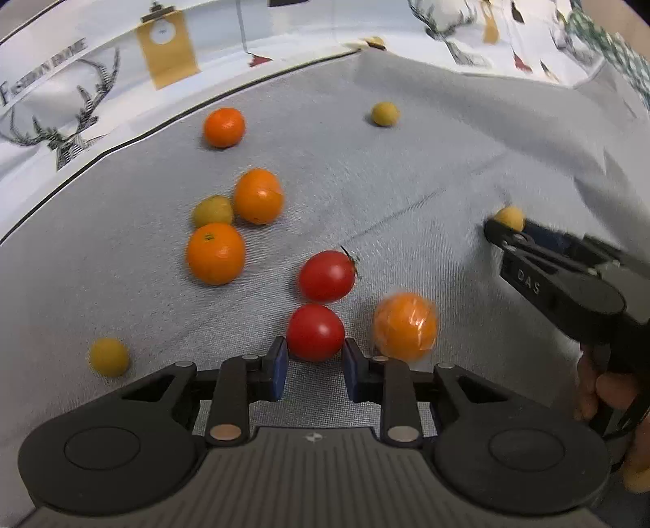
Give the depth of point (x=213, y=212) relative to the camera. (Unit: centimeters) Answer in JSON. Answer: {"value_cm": 18.8}
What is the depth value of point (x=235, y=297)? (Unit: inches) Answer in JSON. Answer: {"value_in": 7.2}
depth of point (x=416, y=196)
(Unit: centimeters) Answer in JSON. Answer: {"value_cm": 23.0}
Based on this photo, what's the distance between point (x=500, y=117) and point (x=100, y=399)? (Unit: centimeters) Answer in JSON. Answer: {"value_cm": 40.5}
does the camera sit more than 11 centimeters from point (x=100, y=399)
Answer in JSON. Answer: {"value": false}
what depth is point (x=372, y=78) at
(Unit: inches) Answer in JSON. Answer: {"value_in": 11.4}
